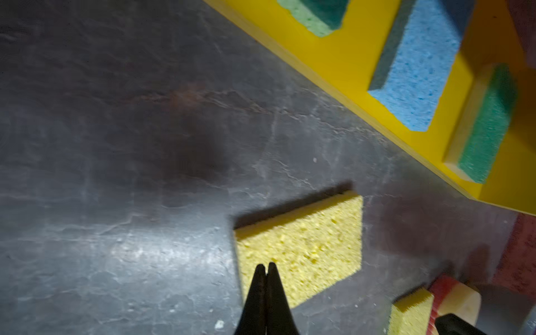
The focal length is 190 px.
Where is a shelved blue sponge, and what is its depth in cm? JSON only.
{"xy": [425, 37], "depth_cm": 15.2}
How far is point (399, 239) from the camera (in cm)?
24.0
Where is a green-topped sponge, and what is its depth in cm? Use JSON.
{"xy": [486, 116], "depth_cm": 21.2}
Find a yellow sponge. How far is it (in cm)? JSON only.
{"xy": [310, 240], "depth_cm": 15.6}
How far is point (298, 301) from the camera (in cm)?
16.4
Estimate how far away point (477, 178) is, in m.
0.230
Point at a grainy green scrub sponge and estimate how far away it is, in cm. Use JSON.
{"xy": [321, 14], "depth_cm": 10.8}
